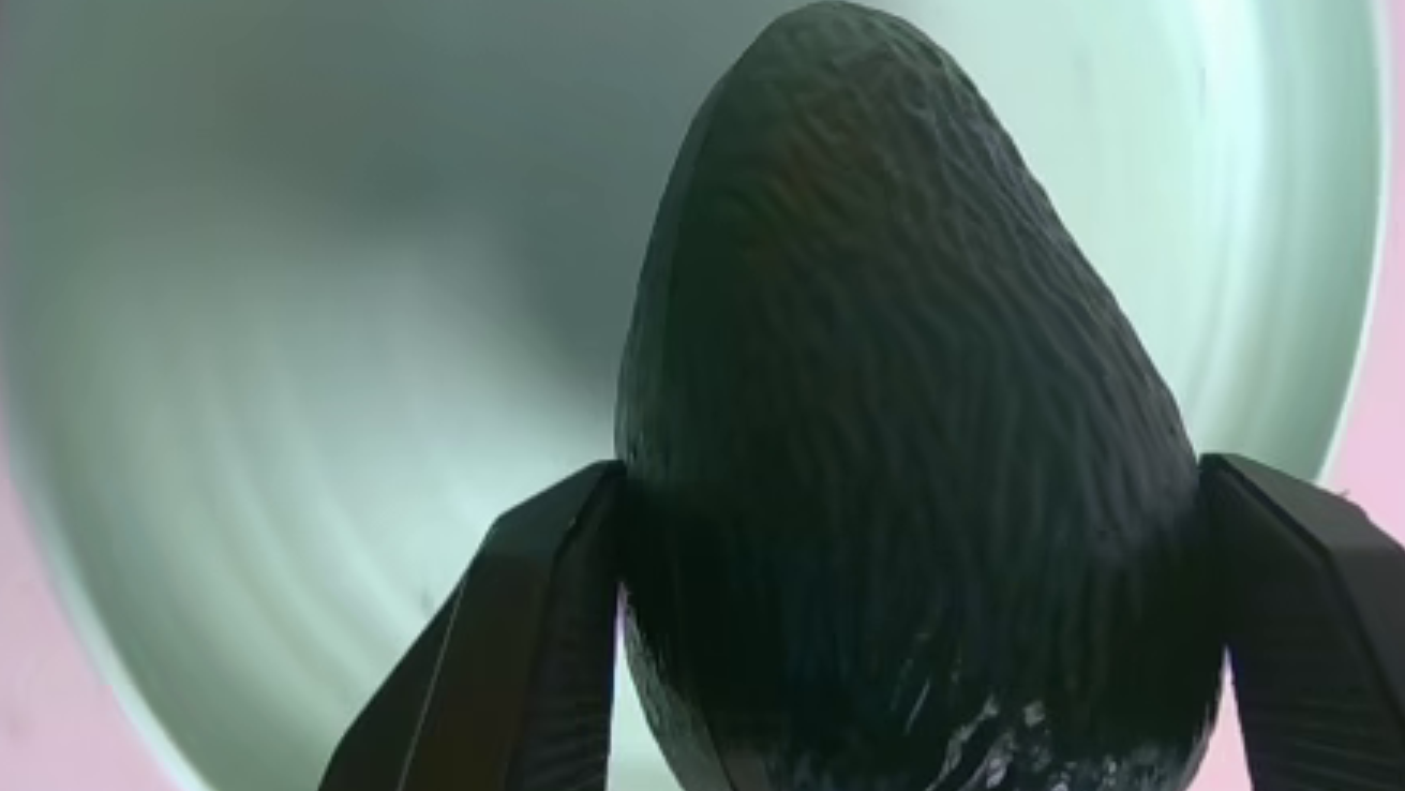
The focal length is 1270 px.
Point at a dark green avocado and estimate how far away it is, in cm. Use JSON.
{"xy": [921, 638], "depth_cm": 9.4}
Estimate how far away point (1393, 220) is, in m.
0.237
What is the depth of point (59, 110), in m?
0.122
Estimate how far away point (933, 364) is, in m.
0.098
